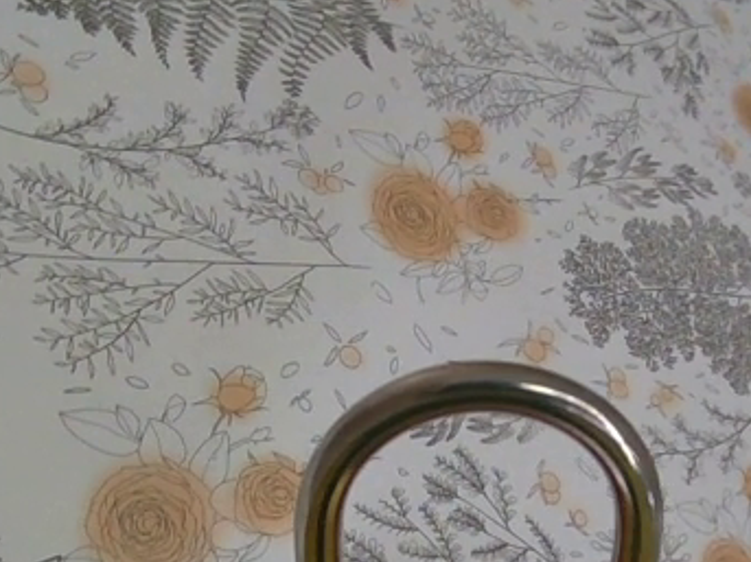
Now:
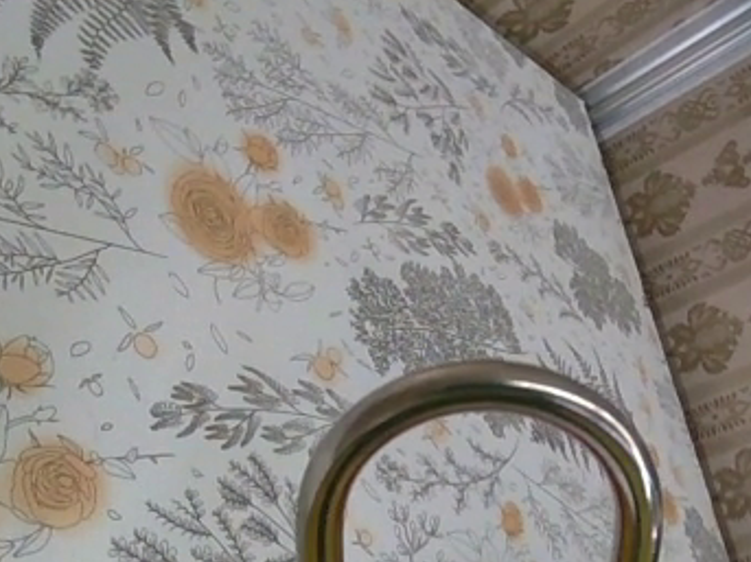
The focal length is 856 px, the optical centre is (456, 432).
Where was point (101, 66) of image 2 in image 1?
[302, 92]
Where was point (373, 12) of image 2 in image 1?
out of view
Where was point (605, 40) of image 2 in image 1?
out of view
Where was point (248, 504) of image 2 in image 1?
[454, 496]
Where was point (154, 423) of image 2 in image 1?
hidden
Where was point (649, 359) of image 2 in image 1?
out of view
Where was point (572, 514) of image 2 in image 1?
out of view
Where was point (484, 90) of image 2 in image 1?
out of view
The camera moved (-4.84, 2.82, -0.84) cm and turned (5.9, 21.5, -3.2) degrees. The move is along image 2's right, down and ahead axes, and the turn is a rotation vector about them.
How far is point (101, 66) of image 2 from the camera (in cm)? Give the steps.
Match in image 1: (302, 92)
Lens distortion: small
With the camera's turn undone = (302, 92) rotated by (-5.9, -21.5, 3.2) degrees = (-38, 131)
Parallax in x = -38 - 101 = -139 px
Pixels from centre = -38 - 456 = -494 px
Depth = (focal length × move right - pixels from centre × move ahead) / parallax = (856 × (-4.84) - (-494) × (-0.84)) / (-139) = (-4143.04 - 414.96) / (-139) = -4558 / (-139) = 32.8 cm
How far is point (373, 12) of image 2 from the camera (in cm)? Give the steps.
Match in image 1: out of view, so can't triangulate
Estimated depth ≈ 52.8 cm
